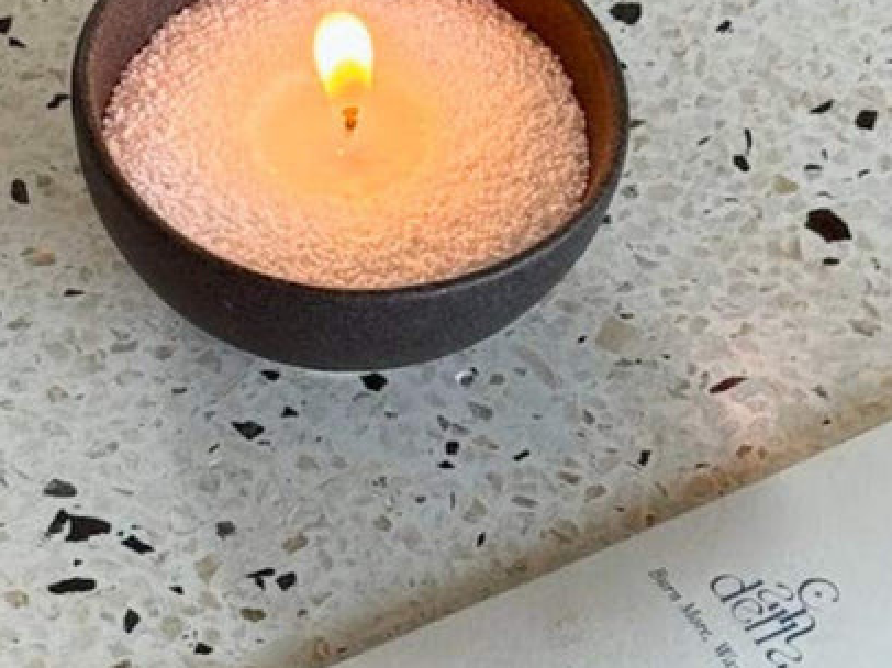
The range from the camera to the dark brown ceramic bowl near (291, 299) is 774 millimeters.
The 3D distance between the dark brown ceramic bowl near (291, 299) and the pink sand candle near (352, 137) comes to 56 millimeters.
The camera depth at the pink sand candle near (352, 137) is 820 millimeters.
